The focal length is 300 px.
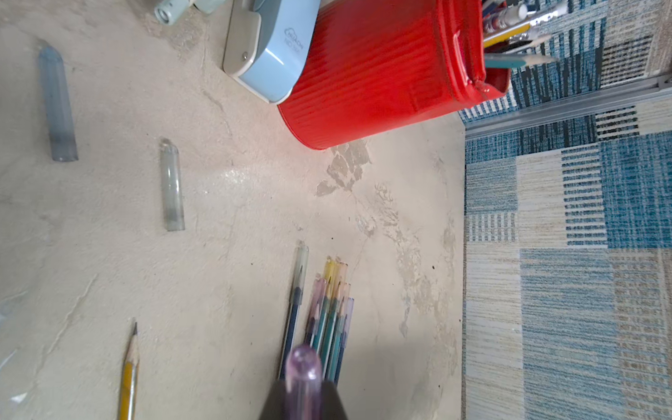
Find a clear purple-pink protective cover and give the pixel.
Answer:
(303, 368)

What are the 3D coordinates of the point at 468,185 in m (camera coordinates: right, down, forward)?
(0.329, -0.057, 0.811)

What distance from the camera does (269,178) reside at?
0.237 metres

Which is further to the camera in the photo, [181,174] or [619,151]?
[619,151]

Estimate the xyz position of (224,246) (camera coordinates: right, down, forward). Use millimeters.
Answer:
(-76, 23, 198)

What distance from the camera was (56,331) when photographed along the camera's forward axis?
0.122 m

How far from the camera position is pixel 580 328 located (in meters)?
0.625

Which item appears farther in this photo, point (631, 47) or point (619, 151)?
point (619, 151)

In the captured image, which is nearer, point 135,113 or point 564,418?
point 135,113

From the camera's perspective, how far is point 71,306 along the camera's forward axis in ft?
0.419

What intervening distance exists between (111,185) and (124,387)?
0.096 meters

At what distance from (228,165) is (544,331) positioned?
2.348ft

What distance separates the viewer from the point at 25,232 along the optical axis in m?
0.117

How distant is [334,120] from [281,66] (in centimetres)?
6.0

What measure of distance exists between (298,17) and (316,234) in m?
0.159

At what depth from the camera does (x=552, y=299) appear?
661mm

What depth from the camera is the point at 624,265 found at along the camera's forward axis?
0.617 meters

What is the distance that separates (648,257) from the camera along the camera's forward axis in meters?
0.605
